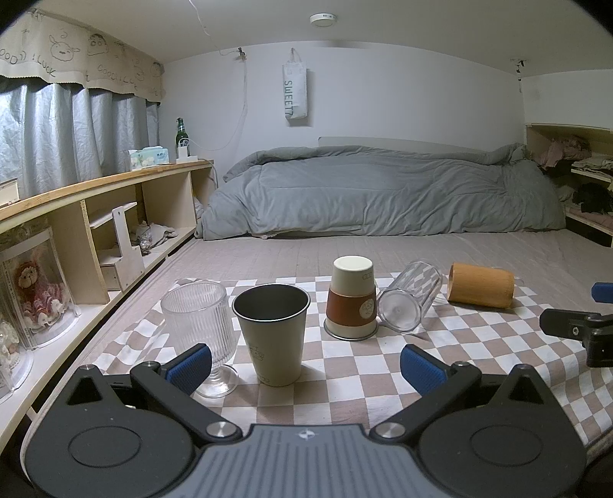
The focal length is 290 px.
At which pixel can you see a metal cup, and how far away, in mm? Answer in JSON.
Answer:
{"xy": [273, 330], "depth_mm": 278}

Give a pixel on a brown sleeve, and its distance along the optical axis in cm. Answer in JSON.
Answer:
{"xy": [351, 302], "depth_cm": 38.8}

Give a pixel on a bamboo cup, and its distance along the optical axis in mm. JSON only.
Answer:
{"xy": [481, 285], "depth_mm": 427}

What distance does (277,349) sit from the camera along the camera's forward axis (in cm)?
29.6

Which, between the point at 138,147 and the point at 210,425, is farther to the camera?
the point at 138,147

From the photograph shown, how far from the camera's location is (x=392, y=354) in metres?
0.367

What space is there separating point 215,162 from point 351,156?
0.717 m

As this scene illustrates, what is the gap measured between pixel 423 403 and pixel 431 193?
129.2 centimetres

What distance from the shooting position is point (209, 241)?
1075 mm

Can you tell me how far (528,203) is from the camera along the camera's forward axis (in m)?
1.101

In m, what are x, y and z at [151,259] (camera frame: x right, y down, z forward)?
(-0.492, -0.064, 0.814)

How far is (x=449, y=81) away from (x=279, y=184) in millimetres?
1214

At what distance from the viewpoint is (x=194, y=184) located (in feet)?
4.674

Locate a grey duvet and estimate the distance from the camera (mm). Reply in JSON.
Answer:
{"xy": [382, 199], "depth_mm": 1128}

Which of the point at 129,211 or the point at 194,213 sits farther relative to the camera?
the point at 194,213

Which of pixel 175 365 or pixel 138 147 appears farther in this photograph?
pixel 138 147

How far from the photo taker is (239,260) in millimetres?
903

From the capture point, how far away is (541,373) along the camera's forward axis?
0.280 m

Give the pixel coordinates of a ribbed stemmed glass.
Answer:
(199, 325)

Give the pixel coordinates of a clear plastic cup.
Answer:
(410, 300)

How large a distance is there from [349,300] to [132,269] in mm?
596

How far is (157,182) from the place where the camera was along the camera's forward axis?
1.090m

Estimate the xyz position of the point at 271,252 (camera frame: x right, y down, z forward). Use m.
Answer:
(-0.119, -0.093, 0.978)
